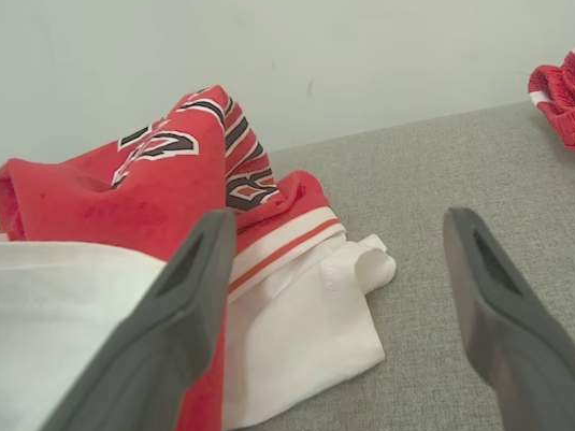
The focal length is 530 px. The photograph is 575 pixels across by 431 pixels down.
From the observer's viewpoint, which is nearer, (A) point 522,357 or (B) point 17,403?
(A) point 522,357

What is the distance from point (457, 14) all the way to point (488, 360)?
1.634 ft

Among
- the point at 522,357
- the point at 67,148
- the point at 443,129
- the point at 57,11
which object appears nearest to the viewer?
the point at 522,357

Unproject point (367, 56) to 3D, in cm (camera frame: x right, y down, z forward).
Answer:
(8.4, -16.8, 54.1)

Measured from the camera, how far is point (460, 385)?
0.191m

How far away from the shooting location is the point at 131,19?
566 mm

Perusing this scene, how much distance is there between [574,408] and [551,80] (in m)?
0.308

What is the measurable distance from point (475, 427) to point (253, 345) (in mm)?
91

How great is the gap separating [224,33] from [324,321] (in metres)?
0.420

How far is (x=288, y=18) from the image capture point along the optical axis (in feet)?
1.759

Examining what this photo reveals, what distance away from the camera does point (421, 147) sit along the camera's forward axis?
36.2 centimetres

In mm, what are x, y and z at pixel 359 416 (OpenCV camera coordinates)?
(27, 76, 196)

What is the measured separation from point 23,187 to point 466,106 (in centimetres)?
46.0

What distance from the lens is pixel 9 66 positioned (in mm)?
616

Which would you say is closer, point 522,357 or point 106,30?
point 522,357

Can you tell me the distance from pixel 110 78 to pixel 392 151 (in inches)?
14.49

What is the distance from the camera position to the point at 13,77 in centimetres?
62.2

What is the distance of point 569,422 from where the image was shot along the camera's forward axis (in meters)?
0.063

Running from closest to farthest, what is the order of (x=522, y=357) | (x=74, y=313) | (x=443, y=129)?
(x=522, y=357) → (x=74, y=313) → (x=443, y=129)

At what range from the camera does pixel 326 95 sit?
0.568 m

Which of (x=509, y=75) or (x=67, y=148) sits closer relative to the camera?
(x=509, y=75)

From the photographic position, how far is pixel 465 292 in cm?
9.0

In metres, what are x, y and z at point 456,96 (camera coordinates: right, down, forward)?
(0.182, -0.129, 0.543)
